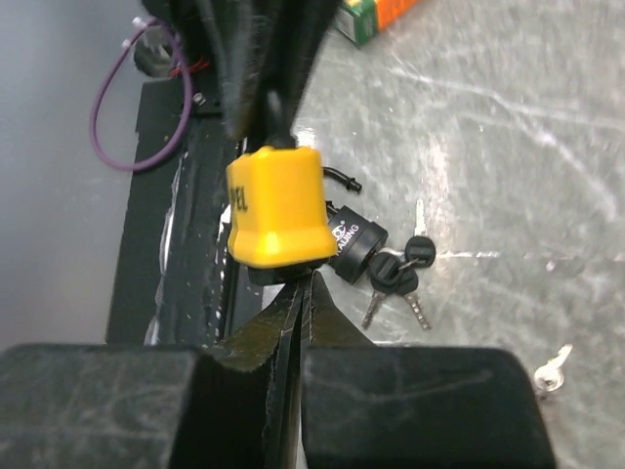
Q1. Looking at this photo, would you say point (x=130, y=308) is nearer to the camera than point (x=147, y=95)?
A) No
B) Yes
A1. B

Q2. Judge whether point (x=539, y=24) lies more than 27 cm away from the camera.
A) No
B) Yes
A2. B

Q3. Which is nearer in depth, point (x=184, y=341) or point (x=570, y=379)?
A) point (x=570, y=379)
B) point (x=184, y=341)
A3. A

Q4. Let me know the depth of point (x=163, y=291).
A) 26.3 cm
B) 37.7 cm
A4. B

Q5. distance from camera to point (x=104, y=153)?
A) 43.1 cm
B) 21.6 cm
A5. A

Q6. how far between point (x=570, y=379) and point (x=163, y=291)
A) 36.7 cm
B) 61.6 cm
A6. A

